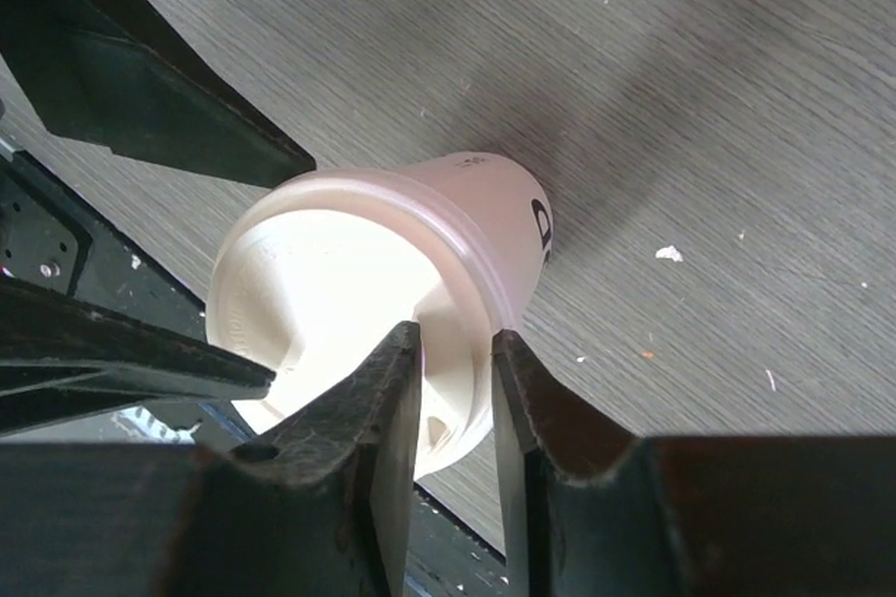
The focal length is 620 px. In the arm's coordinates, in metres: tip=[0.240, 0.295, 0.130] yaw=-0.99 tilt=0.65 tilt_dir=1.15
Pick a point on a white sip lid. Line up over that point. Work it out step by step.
White sip lid: pixel (326, 270)
Spot straight below the gripper: (454, 337)
Error right in the picture ≈ -0.032 m
Error up in the picture ≈ 0.014 m
Picture right, in the arm's axes = (cos(yaw), sin(yaw)) = (cos(-0.99), sin(-0.99)) = (0.549, -0.836)
Picture up, in the arm's axes = (-sin(yaw), cos(yaw)) = (0.836, 0.549)
Move = error right · picture right + error up · picture up = -0.032 · (0.549, -0.836) + 0.014 · (0.836, 0.549) = (-0.006, 0.034) m
Target = tip + move = (0.240, 0.295) + (-0.006, 0.034) = (0.234, 0.329) m
Length of the move = √((-0.006)² + 0.034²) = 0.035 m
Lined up already (within 0.02 m)? 0.035 ≥ 0.02, so no
